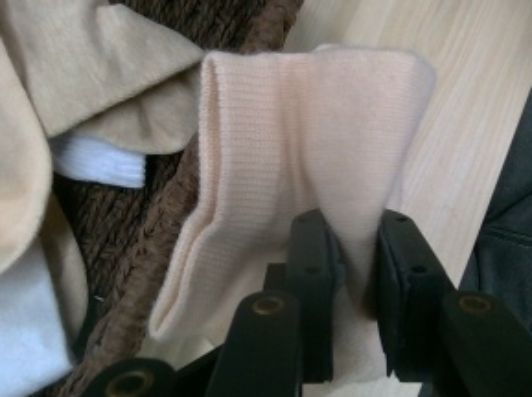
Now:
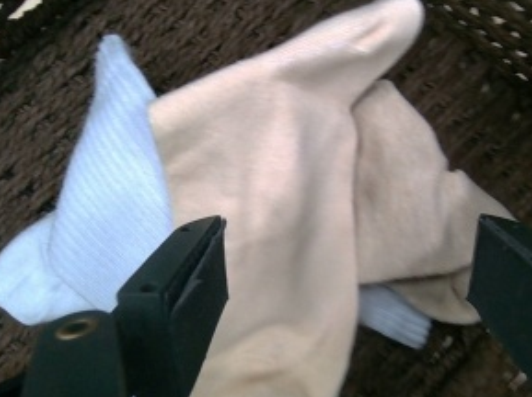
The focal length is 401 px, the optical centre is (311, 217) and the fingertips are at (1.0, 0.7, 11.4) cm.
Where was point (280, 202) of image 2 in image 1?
out of view
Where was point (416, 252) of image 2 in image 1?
[87, 88]
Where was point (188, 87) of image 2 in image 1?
out of view
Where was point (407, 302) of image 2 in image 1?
[111, 144]
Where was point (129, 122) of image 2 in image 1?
out of view
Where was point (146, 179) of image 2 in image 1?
out of view
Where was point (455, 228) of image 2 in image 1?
[121, 57]
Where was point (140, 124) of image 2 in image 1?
out of view
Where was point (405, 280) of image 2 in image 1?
[90, 119]
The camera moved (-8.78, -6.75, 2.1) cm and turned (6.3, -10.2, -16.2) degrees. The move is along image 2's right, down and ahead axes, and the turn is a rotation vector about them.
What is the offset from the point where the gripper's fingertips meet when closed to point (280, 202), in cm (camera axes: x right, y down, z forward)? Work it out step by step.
In image 1: out of view, so can't triangulate
Depth ≈ 14.2 cm
Right of the camera = (x − centre x) × depth / focal length = (280 − 311) × 14.2 / 401 = -1.1 cm
Down from the camera = (y − centre y) × depth / focal length = (202 − 217) × 14.2 / 401 = -0.5 cm
Offset = (right, down, depth) − fingertips = (-1.1, -0.5, 14.2) − (1.0, 0.7, 11.4) = (-2.1, -1.2, 2.8) cm
Between the fingers? no
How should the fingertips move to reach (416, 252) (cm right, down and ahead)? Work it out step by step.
In image 1: (87, 88)
Lens distortion: small
Corrected for the turn = (87, 88) rotated by (-6.3, 10.2, 16.2) degrees = (211, 100)
Parallax in x = 211 − 416 = -205 px
Pixels from centre = 211 − 311 = -100 px
Depth = (focal length × move right − pixels from centre × move ahead) / parallax = (401 × (-8.78) − (-100) × 2.1) / (-205) = (-3520.78 − (-210)) / (-205) = -3310.78 / (-205) = 16.2 cm
Right of the camera = (x − centre x) × depth / focal length = (416 − 311) × 16.2 / 401 = 4.2 cm
Down from the camera = (y − centre y) × depth / focal length = (252 − 217) × 16.2 / 401 = 1.4 cm
Offset = (right, down, depth) − fingertips = (4.2, 1.4, 16.2) − (1.0, 0.7, 11.4) = (3.2, 0.7, 4.8) cm
Between the fingers? no
